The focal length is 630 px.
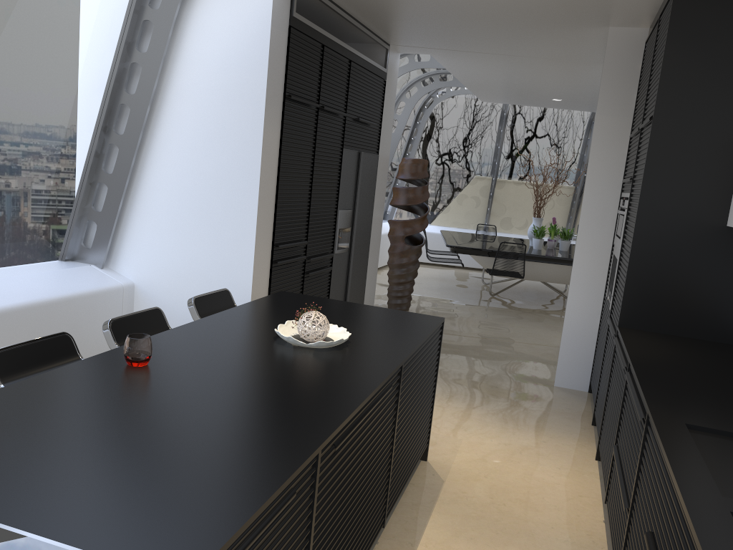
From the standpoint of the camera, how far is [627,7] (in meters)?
4.35

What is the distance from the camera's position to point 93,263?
472 centimetres

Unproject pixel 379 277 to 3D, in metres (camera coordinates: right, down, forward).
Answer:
(0.20, 0.04, 10.00)

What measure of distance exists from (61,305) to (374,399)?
2672 mm

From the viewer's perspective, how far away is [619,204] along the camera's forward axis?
5014 mm

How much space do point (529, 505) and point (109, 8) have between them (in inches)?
156

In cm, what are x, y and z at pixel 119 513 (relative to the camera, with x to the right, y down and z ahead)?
(-52, 50, 134)

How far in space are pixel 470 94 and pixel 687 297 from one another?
808cm

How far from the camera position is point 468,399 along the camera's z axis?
189 inches

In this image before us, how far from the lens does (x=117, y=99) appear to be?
4.48 meters

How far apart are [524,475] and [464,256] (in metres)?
8.40

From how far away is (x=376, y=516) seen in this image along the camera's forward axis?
2603mm

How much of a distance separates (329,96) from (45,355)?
11.2ft

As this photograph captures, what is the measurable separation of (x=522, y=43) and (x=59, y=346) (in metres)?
4.80

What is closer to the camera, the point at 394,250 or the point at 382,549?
the point at 382,549

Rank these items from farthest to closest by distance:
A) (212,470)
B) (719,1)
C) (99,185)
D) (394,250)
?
(394,250)
(99,185)
(719,1)
(212,470)

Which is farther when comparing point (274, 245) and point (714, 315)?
point (274, 245)

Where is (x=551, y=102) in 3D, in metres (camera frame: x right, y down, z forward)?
(2.76, -2.56, 9.46)

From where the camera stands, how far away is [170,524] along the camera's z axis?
4.32 ft

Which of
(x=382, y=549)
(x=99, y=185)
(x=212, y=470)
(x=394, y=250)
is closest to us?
(x=212, y=470)

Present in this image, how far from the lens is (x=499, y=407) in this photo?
15.5ft

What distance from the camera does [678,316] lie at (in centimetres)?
369

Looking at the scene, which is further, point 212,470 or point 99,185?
point 99,185
